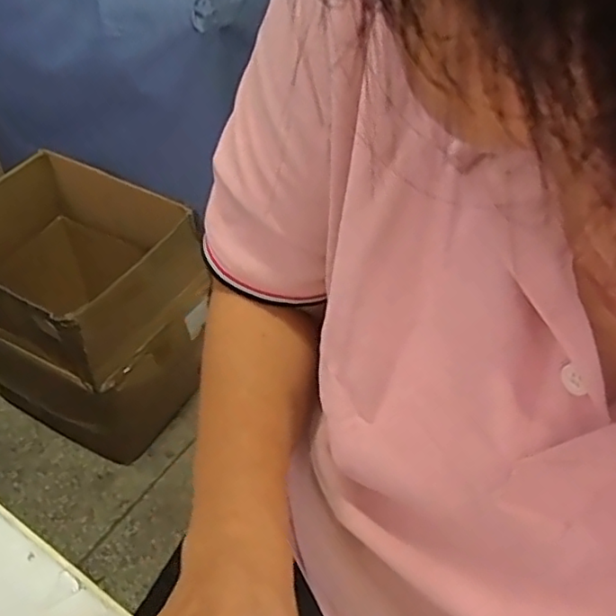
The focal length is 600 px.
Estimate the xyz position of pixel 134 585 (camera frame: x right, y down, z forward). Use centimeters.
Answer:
(-33.3, 53.4, 106.6)

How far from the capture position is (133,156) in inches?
43.18

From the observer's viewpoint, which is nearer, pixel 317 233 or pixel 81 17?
pixel 317 233

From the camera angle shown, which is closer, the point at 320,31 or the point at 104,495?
the point at 320,31

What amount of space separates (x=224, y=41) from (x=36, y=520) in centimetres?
94.6

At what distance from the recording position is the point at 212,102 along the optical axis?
0.99 meters

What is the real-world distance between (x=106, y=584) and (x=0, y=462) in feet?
1.27

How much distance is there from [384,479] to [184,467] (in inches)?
40.83

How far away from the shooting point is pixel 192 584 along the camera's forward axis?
0.707 feet

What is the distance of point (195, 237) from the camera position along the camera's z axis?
113.9 cm

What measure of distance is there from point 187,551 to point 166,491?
1.03 metres

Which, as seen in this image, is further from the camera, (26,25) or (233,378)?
(26,25)

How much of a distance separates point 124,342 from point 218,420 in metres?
0.84

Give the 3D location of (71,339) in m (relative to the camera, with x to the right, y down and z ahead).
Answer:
(-0.393, 0.053, 0.963)

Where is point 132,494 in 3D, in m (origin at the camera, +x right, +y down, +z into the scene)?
(-0.373, 0.395, 1.203)

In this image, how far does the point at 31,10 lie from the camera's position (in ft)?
3.72

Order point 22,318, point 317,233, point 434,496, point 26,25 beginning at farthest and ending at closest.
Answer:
1. point 26,25
2. point 22,318
3. point 317,233
4. point 434,496

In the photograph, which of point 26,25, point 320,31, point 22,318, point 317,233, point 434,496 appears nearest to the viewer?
point 320,31

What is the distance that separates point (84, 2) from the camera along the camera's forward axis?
102.6cm

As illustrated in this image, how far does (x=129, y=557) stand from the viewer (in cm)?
110.4

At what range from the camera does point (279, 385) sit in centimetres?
31.3

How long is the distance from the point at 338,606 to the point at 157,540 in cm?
91.0

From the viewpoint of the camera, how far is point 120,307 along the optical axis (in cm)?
103.0
